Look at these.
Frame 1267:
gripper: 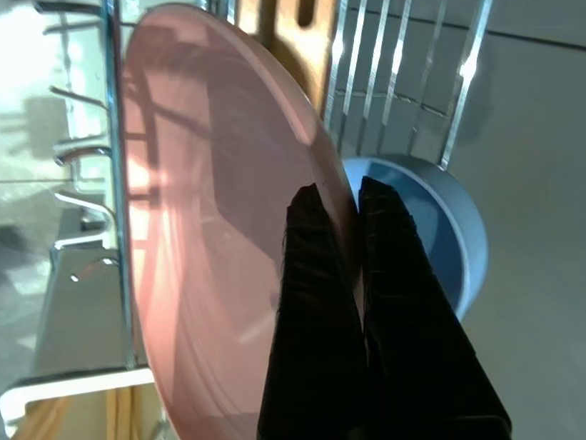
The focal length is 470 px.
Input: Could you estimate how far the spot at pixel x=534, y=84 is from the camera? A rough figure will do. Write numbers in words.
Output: Twelve inches.
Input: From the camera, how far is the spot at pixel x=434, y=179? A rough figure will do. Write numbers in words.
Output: Eight inches.
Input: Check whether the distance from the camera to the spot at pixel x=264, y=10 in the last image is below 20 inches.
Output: Yep.
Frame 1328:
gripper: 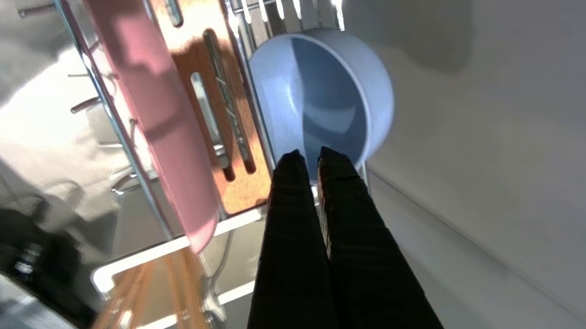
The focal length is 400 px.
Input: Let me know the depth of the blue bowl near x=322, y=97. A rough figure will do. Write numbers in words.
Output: Thirteen inches.
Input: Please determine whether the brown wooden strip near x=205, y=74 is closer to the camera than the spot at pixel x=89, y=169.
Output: Yep.
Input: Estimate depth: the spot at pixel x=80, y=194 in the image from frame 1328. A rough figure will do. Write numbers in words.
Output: Thirty-one inches.
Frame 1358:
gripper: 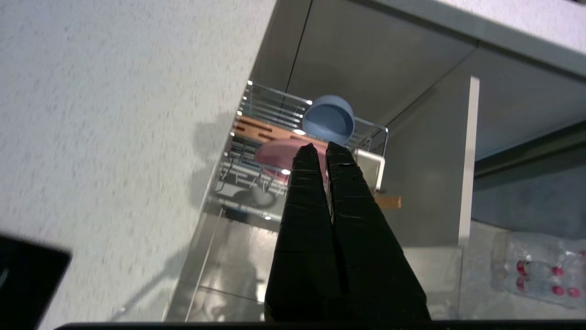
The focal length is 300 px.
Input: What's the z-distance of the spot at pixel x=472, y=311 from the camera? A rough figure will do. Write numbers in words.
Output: Forty-five inches.
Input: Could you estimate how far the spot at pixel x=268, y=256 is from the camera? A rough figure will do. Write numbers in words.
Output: Forty-one inches.
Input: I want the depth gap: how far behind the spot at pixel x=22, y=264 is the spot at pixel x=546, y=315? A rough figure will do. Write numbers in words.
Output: Thirty-six inches.
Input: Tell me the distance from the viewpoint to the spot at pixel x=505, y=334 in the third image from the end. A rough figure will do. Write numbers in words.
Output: Fourteen inches.
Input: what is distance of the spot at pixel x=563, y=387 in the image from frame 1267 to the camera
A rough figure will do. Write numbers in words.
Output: Twelve inches.
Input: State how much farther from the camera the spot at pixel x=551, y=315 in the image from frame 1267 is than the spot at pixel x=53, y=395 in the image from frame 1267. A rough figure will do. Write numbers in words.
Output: Three inches.
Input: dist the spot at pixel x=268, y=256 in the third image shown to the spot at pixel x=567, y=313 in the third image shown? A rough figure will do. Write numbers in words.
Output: Forty-eight inches.
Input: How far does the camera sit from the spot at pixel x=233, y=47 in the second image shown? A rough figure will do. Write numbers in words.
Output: Twelve inches.
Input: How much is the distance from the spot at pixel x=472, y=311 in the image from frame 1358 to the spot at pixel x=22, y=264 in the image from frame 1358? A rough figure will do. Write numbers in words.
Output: Fifty-four inches.
